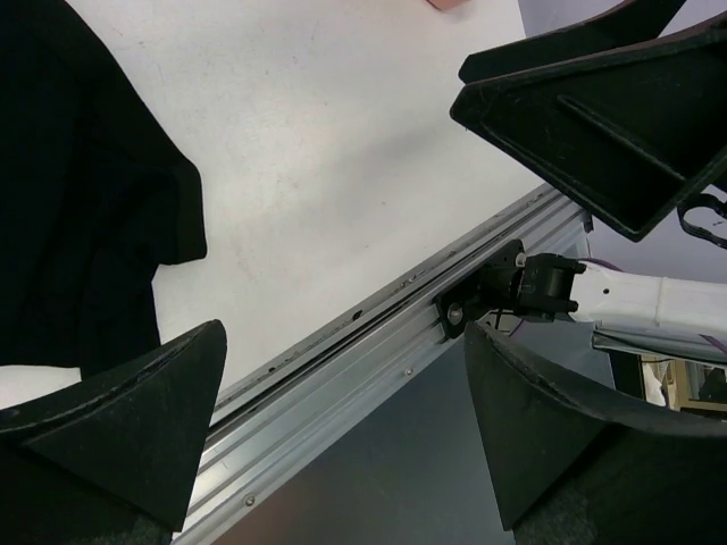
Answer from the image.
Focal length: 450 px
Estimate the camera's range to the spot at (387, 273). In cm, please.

55.4 cm.

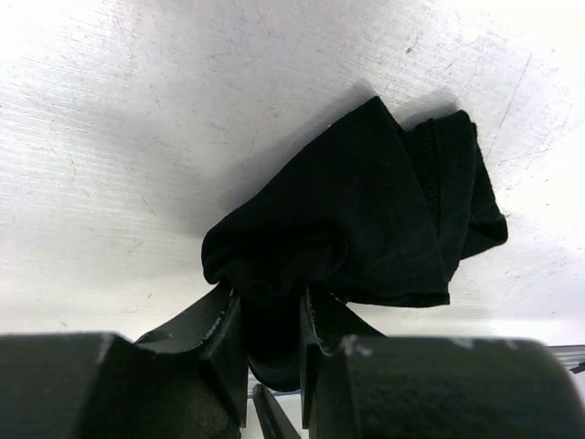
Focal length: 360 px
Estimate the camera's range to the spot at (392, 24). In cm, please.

9.0 cm.

